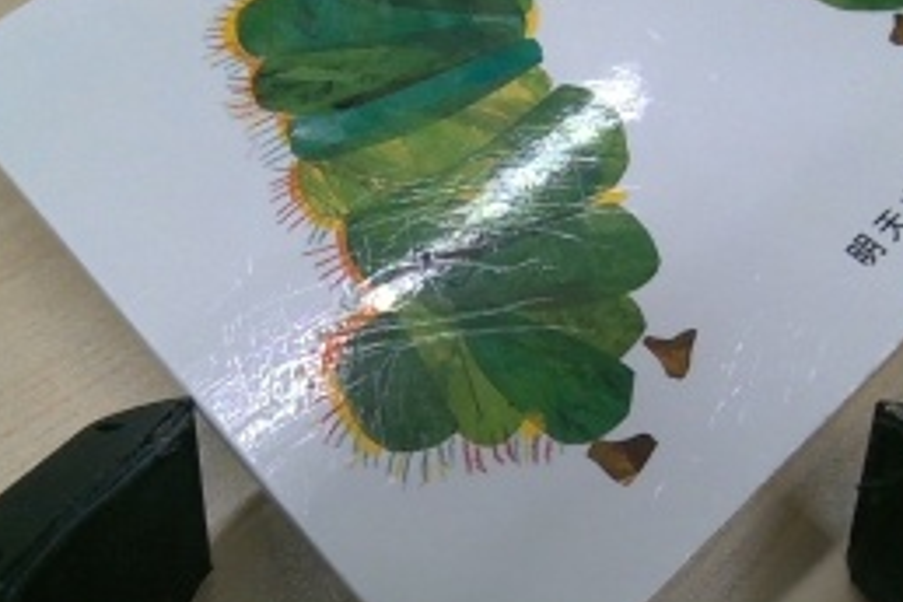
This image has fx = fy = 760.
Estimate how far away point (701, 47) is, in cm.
10.3
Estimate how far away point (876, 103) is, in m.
0.098
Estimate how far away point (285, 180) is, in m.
0.096
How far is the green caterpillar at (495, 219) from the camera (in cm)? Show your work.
Real span ≈ 3.7 cm
Edge pixels: (322, 267), (612, 188)
Span in pixels = sqrt((612 - 322)^2 + (267 - 188)^2) = 301 px
Distance from the camera = focal length * real span / span in pixels = 760 * 3.7 / 301 = 9.3 cm
